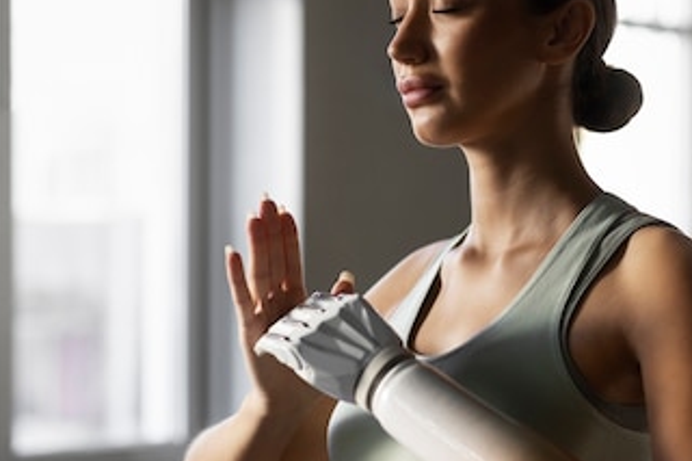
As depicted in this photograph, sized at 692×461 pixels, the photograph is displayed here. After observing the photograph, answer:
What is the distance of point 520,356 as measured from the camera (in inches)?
50.2

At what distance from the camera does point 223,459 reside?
1450 millimetres

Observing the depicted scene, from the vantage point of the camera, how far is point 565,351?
126cm

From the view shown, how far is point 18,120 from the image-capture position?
391 cm

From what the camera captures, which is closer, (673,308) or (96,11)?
(673,308)

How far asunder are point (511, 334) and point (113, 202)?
2939 mm

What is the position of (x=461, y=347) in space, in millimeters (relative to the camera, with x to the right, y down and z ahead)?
(98, 99, 1315)

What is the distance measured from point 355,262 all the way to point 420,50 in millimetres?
1847

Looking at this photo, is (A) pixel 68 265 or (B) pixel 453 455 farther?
(A) pixel 68 265

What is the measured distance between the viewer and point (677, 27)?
502 cm

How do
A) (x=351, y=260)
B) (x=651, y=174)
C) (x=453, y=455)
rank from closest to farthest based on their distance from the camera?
(x=453, y=455)
(x=351, y=260)
(x=651, y=174)

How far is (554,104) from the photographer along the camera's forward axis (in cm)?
140

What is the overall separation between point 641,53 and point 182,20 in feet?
5.29

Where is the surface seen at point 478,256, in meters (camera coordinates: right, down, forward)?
(0.12, 0.02, 1.44)

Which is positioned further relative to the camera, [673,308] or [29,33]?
[29,33]

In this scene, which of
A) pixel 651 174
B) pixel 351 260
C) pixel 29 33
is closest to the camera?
pixel 351 260

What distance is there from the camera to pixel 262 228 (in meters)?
1.35

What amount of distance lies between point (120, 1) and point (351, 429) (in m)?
2.88

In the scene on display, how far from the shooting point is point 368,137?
3.58 m

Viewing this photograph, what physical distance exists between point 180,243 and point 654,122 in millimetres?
1636

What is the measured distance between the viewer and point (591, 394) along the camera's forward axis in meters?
1.26

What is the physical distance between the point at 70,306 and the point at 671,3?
220cm

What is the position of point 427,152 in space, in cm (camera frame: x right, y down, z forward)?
(12, -12, 233)
